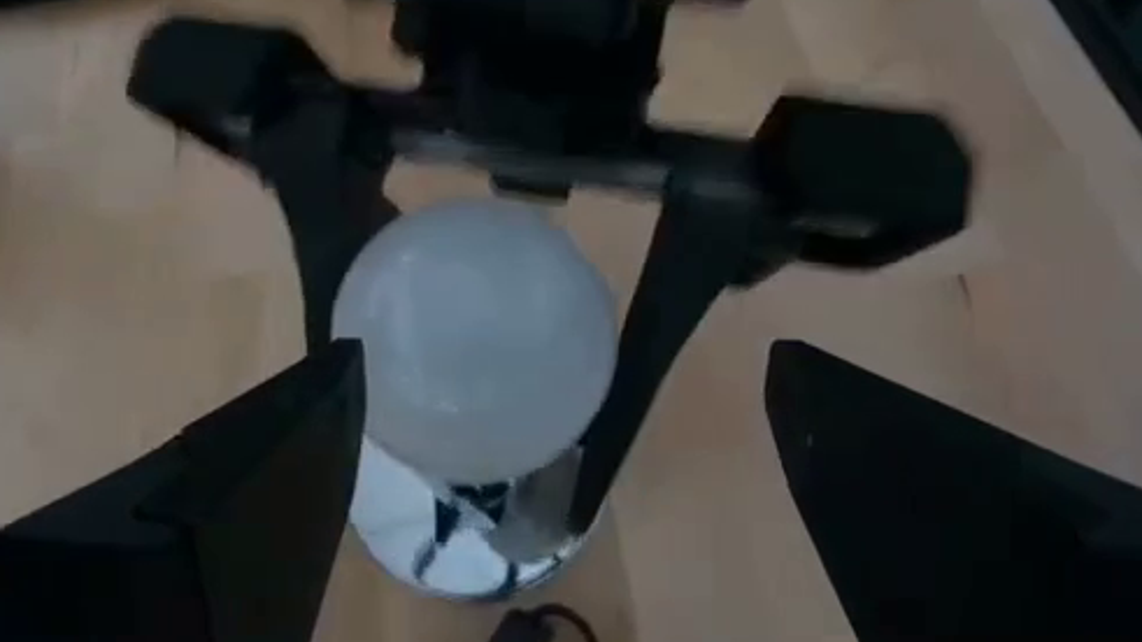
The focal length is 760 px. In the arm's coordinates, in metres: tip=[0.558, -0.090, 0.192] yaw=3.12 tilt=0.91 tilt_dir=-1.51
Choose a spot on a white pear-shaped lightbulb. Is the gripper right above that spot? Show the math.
White pear-shaped lightbulb: pixel (477, 357)
Going straight down, the gripper lands at: (570, 444)
Offset right in the picture ≈ -0.015 m
Offset up in the picture ≈ 0.013 m
Picture right, in the arm's axes = (cos(yaw), sin(yaw)) = (cos(3.12), sin(3.12)) = (-1.000, 0.022)
Picture up, in the arm's axes = (-sin(yaw), cos(yaw)) = (-0.022, -1.000)
Move = offset right · picture right + offset up · picture up = -0.015 · (-1.000, 0.022) + 0.013 · (-0.022, -1.000) = (0.015, -0.013) m
Target = tip + move = (0.558, -0.090) + (0.015, -0.013) = (0.573, -0.103) m
Distance to move = √(0.015² + (-0.013)²) = 0.01985 m
Lined up (within 0.02 m)? 0.01985 < 0.02, so yes
